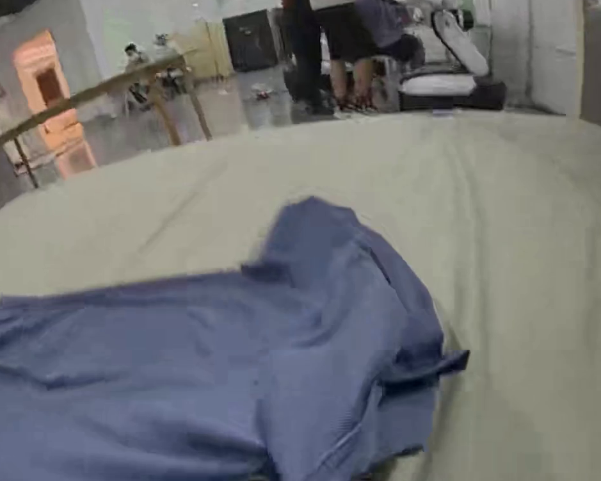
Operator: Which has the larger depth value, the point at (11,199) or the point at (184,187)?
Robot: the point at (11,199)
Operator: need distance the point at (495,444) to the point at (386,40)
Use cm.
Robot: approximately 284.8 centimeters
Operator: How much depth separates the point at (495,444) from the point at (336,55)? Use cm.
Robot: approximately 224.0 centimeters
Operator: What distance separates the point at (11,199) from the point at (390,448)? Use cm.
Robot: approximately 319.6 centimeters
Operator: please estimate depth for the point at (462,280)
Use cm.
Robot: approximately 33.9 centimeters
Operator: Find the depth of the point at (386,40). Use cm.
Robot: approximately 246.0 centimeters
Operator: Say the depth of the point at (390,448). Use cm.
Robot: approximately 19.5 centimeters
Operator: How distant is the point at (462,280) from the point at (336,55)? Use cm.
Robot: approximately 251.1 centimeters
